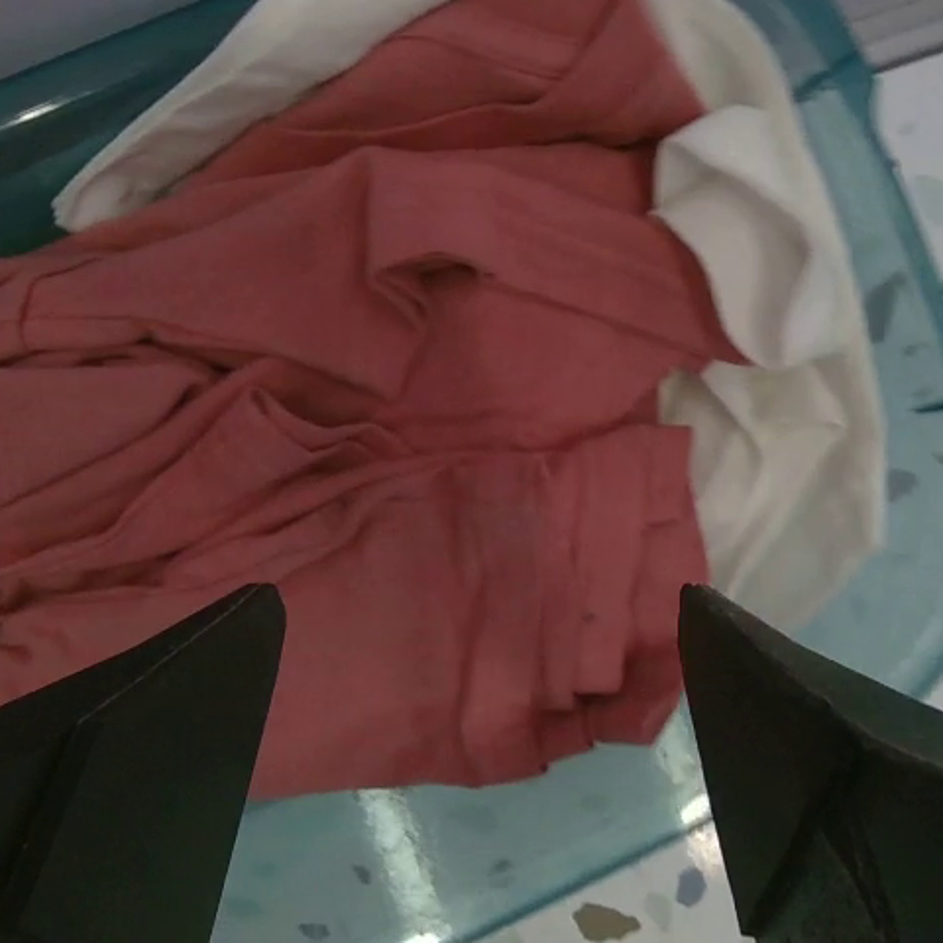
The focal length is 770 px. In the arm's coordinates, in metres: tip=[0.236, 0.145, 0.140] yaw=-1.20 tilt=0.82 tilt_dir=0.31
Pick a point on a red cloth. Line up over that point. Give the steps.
Red cloth: pixel (352, 374)
Spot straight below the gripper: (471, 551)
Error right in the image ≈ -0.034 m
Error up in the image ≈ 0.052 m
Image right, in the arm's axes = (cos(yaw), sin(yaw)) = (cos(-1.20), sin(-1.20)) = (0.362, -0.932)
Image up, in the arm's axes = (-sin(yaw), cos(yaw)) = (0.932, 0.362)
Move = error right * image right + error up * image up = -0.034 * (0.362, -0.932) + 0.052 * (0.932, 0.362) = (0.036, 0.051) m
New position = tip + move = (0.236, 0.145) + (0.036, 0.051) = (0.272, 0.196) m
Distance to move = sqrt(0.036^2 + 0.051^2) = 0.062 m
Already lined up (within 0.02 m)? 0.062 >= 0.02, so no
